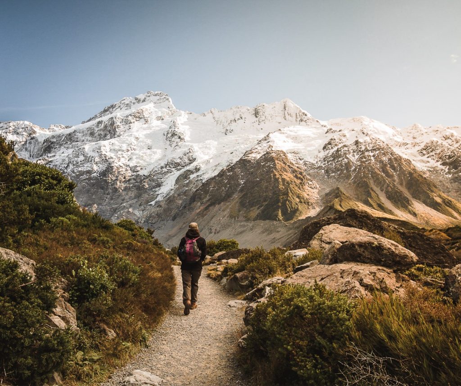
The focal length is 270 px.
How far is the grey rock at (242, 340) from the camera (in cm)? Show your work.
Endpoints: (244, 334), (242, 348)
True span ≈ 32.8 cm
Span in the image = √((244 − 242)² + (348 − 334)²) = 14 px
Distance = focal length × true span / span in the image = 270 × 32.8 / 14 = 632.6 cm
